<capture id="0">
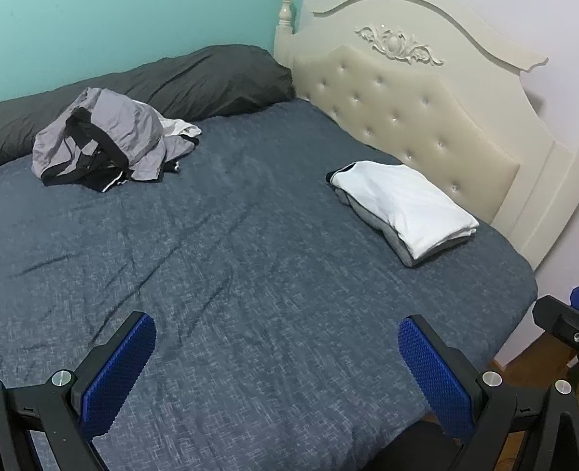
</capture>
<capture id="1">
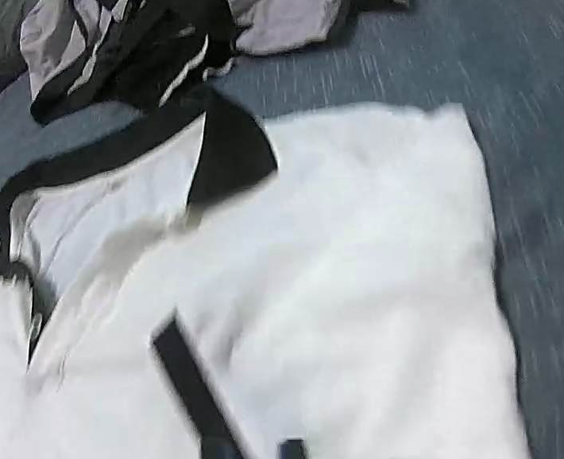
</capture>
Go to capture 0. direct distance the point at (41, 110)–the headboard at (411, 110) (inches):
51
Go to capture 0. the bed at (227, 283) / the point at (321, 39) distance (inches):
43
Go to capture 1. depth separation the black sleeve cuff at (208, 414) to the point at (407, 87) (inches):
5
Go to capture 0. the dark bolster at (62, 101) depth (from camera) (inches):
30
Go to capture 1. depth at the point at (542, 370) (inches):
6
